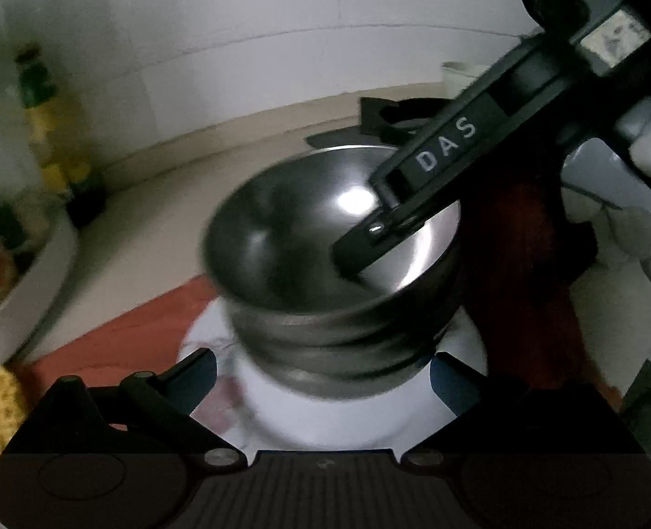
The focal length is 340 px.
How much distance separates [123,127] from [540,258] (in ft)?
1.768

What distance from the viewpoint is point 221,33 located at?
0.405 meters

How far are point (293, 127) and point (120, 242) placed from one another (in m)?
0.326

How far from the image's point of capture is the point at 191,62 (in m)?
0.411

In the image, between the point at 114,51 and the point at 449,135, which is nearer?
the point at 449,135

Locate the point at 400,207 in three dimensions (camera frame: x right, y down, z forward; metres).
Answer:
(0.027, -0.021, 0.123)

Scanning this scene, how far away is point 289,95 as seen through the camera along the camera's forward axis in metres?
0.515

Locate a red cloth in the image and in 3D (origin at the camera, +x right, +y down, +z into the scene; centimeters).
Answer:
(119, 332), at (-17.1, 5.6, 24.7)

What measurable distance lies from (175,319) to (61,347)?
0.398 ft

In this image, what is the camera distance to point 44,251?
252 millimetres

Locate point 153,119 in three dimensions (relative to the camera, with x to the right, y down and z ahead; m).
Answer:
(-0.252, -0.216, 0.434)

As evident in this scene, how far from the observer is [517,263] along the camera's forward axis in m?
0.247

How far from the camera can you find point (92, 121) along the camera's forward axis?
0.385m

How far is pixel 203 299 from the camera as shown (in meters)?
0.266

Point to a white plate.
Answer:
(327, 420)

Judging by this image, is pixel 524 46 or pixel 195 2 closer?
pixel 524 46

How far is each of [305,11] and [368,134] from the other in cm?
23.6

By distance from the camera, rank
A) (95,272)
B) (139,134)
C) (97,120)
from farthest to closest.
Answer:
(139,134) → (97,120) → (95,272)

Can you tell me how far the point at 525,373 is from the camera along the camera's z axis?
186mm
